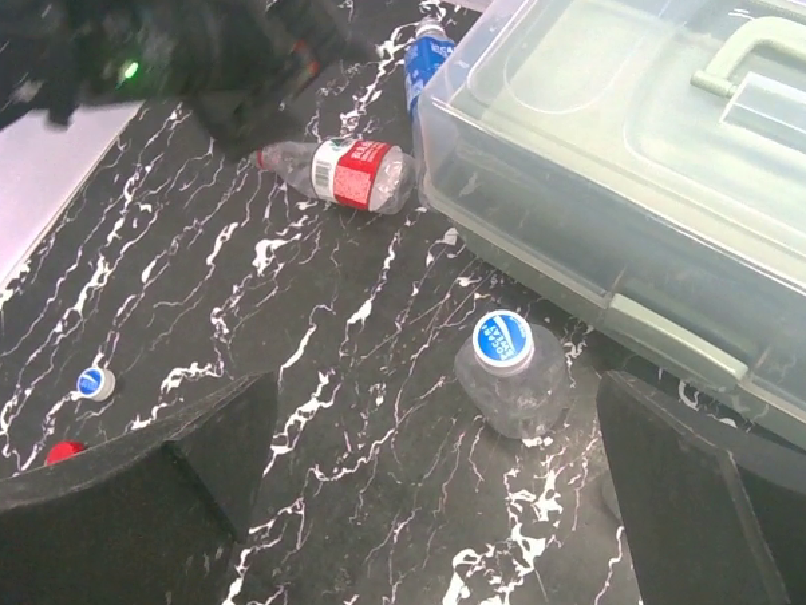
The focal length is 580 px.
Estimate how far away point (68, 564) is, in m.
0.07
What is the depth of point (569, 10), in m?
0.36
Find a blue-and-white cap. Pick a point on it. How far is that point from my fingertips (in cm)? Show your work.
Where the fingertips would meet: pixel (436, 383), depth ≈ 14.9 cm
Blue-and-white cap: pixel (504, 339), depth ≈ 28.9 cm
Ahead = object depth − fingertip depth = 28.9 − 14.9 = 14.0 cm
Right of the fingertips ≈ 3.2 cm
Down from the fingertips ≈ -0.4 cm
Total distance = √(ahead² + right² + down²) = √(14.0² + 3.2² + (-0.4)²) = 14.4 cm
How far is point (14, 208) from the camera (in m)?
0.66
